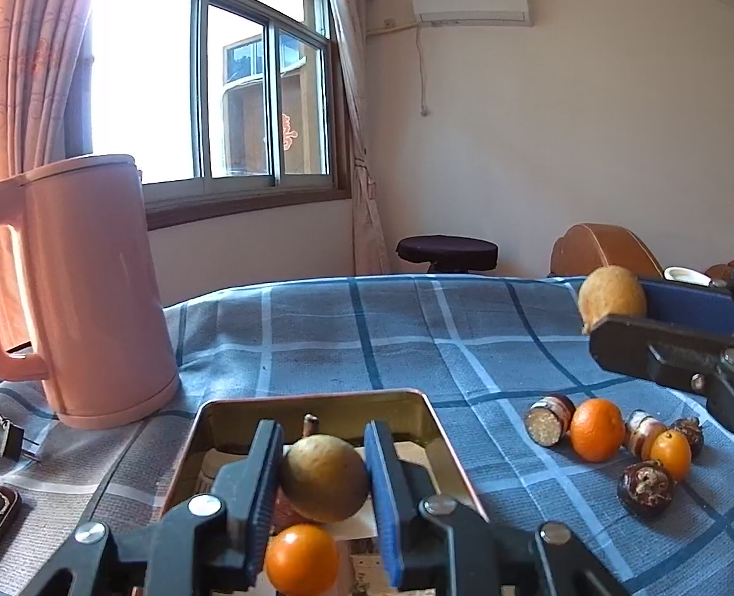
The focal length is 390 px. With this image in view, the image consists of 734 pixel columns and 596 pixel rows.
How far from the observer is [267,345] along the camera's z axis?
1.293 feet

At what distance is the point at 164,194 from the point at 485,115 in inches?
81.13

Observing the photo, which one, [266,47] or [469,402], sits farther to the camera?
[266,47]

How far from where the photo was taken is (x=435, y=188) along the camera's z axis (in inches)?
100.85

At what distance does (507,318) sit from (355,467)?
39.7 cm

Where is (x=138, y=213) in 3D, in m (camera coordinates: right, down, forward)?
(-0.197, -0.079, 0.290)

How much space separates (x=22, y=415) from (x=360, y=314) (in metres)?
0.377

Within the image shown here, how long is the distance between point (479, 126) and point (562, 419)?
2505 millimetres

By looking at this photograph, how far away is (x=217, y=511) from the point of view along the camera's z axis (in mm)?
67

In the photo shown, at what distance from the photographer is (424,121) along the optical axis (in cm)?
245.4

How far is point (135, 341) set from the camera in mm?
286

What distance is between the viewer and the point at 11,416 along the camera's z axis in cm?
22.7

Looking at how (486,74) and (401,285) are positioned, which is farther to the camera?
(486,74)

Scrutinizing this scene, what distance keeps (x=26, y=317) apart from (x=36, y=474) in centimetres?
13.0

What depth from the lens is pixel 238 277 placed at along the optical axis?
1534 millimetres

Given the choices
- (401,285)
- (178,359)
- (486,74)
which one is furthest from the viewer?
(486,74)

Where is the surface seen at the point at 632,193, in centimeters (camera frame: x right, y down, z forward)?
(178.2, -72.9, 205.9)

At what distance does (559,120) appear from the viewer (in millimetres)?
2119

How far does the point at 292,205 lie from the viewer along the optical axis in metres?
1.883

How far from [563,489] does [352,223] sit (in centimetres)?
242.3

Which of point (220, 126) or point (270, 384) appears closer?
point (270, 384)

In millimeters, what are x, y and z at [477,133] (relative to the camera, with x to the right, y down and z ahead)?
(761, -1105, 2353)

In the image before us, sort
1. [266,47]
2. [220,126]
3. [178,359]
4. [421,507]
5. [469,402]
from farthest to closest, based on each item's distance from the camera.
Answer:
[266,47] > [220,126] > [178,359] > [469,402] > [421,507]
